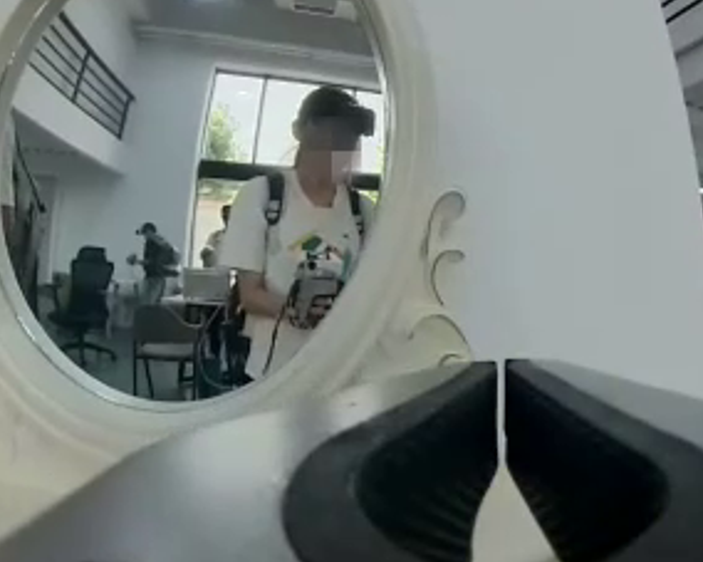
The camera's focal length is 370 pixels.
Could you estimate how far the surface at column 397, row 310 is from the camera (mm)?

376 mm

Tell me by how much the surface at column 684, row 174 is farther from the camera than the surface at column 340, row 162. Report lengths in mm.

112 mm

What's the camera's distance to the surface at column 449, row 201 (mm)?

372 mm

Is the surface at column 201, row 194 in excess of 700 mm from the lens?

No

